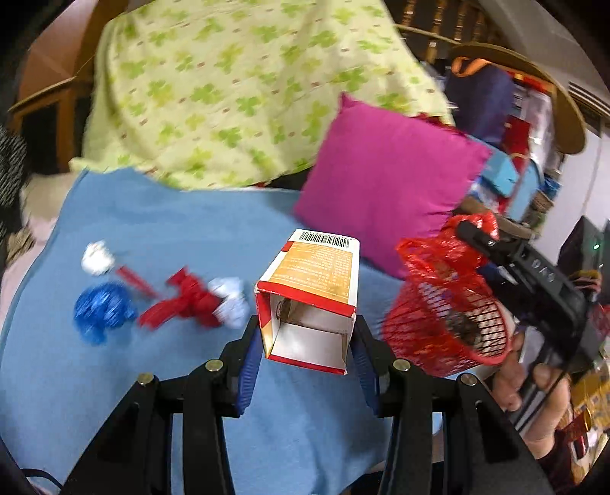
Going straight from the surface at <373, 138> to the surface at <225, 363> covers 0.509 meters.
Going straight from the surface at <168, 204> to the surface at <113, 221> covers 0.164 meters.
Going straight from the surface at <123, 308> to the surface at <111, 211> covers 0.350 meters.
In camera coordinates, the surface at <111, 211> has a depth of 0.434 meters.
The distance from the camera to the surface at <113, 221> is 0.427 meters.
